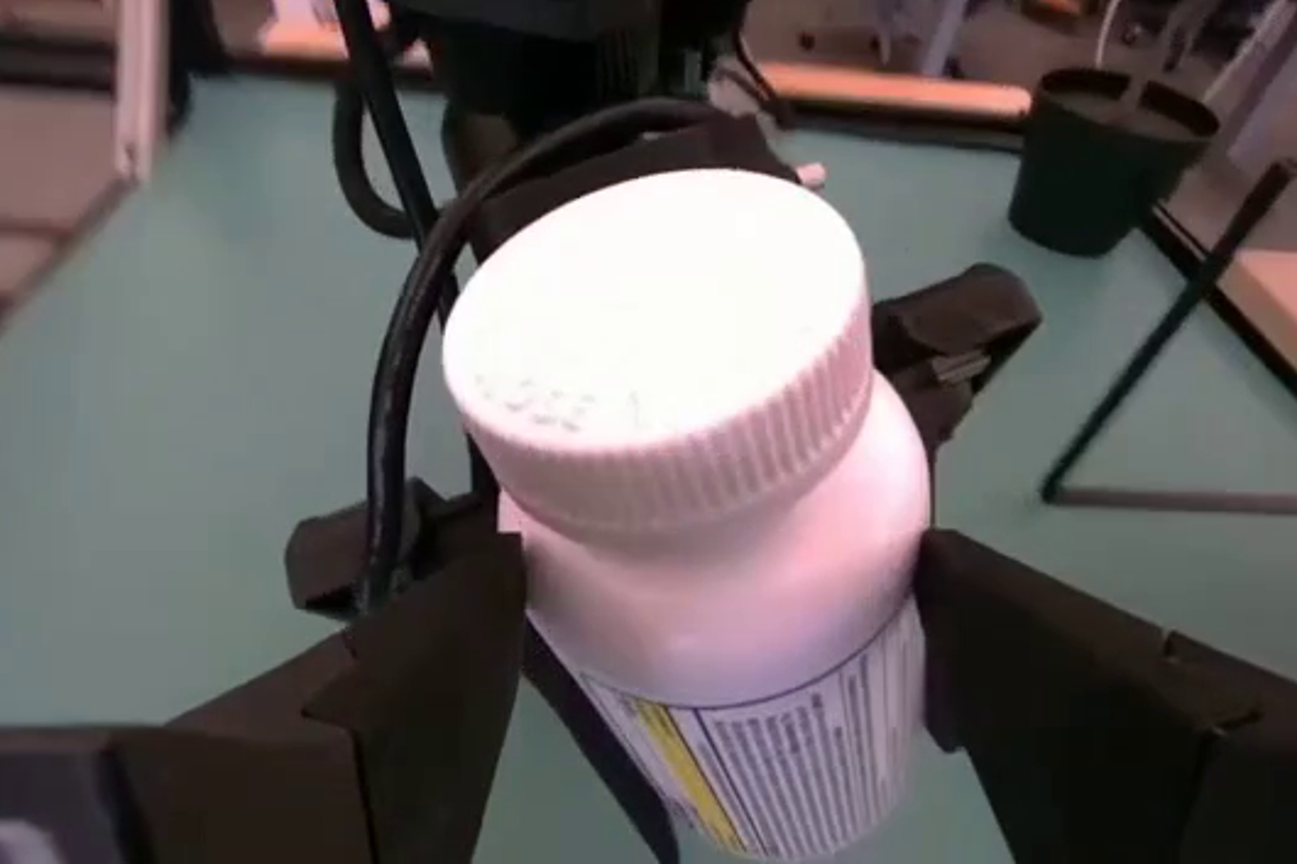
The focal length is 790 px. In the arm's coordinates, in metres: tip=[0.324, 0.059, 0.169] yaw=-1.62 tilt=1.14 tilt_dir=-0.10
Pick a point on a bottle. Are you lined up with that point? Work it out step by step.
Bottle: at (698, 449)
Where the gripper would land, going straight down: (718, 561)
Error right in the image ≈ -0.008 m
Error up in the image ≈ -0.013 m (measured parallel to the ground, though from here the point appears above the landing spot)
Image right, in the arm's axes = (cos(yaw), sin(yaw)) = (cos(-1.62), sin(-1.62)) = (-0.049, -0.999)
Image up, in the arm's axes = (-sin(yaw), cos(yaw)) = (0.999, -0.049)
Move = error right × image right + error up × image up = -0.008 × (-0.049, -0.999) + (-0.013) × (0.999, -0.049) = (-0.013, 0.009) m
New position = tip + move = (0.324, 0.059) + (-0.013, 0.009) = (0.311, 0.068) m
Distance to move = √((-0.013)² + 0.009²) = 0.016 m
Lined up (within 0.02 m)? 0.016 < 0.02, so yes
